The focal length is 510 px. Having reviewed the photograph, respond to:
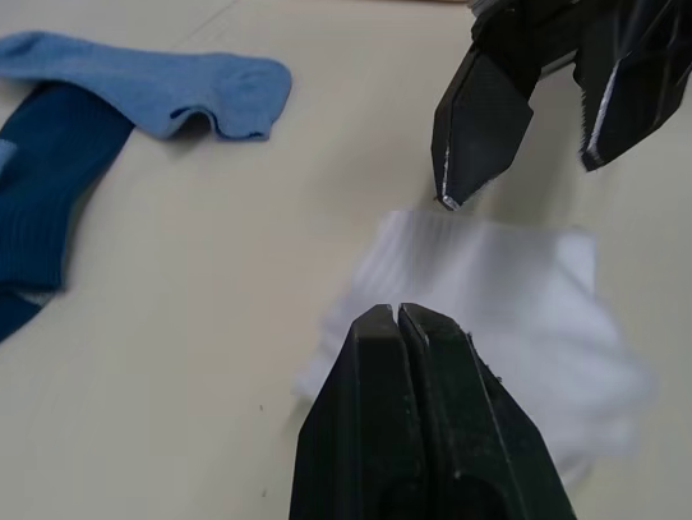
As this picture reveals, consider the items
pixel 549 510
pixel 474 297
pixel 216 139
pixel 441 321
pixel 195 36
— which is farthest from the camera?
pixel 195 36

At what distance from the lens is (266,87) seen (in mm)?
300

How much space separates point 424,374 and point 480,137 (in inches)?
3.84

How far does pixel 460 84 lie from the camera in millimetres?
150

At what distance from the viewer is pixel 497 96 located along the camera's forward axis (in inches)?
6.10

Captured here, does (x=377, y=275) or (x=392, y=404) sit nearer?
(x=392, y=404)

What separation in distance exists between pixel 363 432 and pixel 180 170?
0.233 metres

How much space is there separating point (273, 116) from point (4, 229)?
0.471 feet

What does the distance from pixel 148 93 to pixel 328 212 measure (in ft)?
0.472

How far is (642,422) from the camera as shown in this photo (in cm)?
15.9

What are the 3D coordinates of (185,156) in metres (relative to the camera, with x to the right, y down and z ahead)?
(-0.086, -0.056, 0.274)

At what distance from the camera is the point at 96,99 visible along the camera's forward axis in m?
0.297

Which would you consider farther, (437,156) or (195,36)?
(195,36)

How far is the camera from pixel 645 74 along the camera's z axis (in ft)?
0.332

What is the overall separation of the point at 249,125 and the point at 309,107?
0.038m

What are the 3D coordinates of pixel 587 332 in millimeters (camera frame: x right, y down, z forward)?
(87, 26, 179)

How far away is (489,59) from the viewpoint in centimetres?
15.6

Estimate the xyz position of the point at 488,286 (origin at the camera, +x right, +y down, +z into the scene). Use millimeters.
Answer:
(54, 10, 192)

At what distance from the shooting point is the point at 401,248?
213 millimetres

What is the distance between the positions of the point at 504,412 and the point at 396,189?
0.598ft

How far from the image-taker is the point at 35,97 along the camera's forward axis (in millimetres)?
303

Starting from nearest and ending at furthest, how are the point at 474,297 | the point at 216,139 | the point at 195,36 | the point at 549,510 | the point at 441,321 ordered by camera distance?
the point at 549,510, the point at 441,321, the point at 474,297, the point at 216,139, the point at 195,36

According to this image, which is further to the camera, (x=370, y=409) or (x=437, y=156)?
(x=437, y=156)
